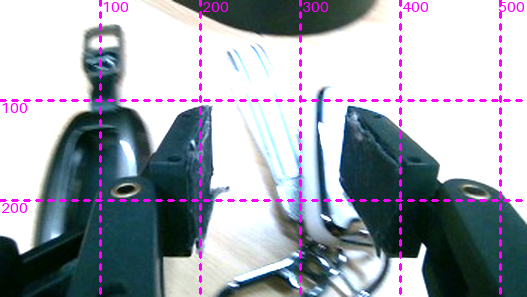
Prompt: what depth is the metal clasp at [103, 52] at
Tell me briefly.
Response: Maybe 171 mm.

